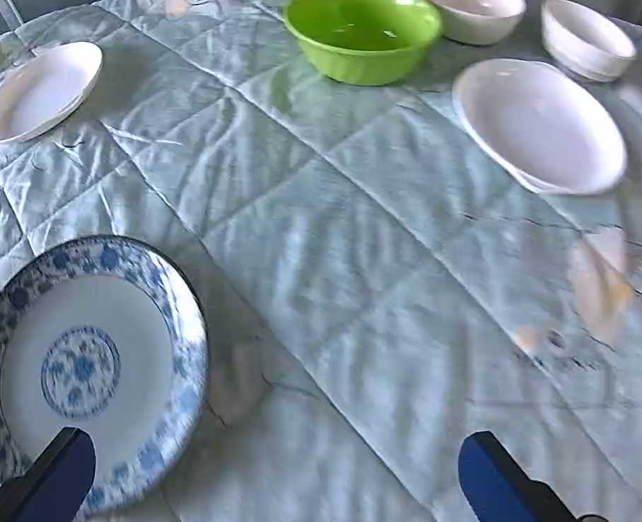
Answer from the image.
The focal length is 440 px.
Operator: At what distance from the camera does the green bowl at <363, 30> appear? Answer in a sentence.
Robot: It's about 35.5 cm away.
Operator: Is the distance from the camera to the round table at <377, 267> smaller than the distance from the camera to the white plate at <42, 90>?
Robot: yes
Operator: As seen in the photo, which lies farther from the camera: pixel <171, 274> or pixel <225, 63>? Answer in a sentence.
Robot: The farther one is pixel <225, 63>.
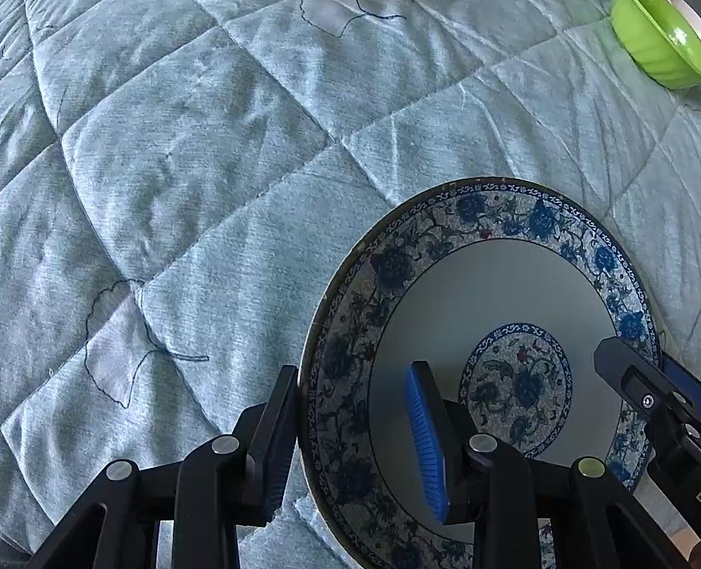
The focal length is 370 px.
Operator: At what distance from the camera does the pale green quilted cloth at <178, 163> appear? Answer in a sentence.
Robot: It's about 13.8 cm away.
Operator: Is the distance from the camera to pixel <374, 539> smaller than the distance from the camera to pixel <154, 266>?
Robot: yes
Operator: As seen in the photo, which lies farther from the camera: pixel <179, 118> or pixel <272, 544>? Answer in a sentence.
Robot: The farther one is pixel <179, 118>.
